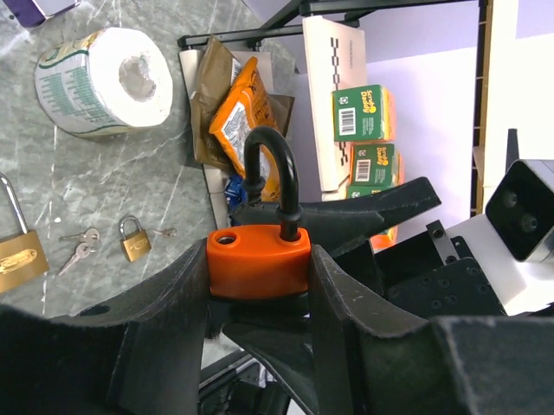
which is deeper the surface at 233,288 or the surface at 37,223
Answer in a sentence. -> That would be the surface at 37,223.
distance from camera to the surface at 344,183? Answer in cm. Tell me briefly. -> Looks like 52.6 cm.
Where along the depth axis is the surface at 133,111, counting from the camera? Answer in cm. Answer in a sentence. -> It's roughly 33.9 cm from the lens.
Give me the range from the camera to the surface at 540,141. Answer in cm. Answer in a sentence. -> I'd estimate 68.5 cm.
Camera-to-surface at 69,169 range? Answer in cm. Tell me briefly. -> Looks like 37.6 cm.
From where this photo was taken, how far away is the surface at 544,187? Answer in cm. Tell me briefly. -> 16.4 cm from the camera.
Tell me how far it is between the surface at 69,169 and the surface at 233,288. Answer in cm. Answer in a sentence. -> It's about 36.6 cm.
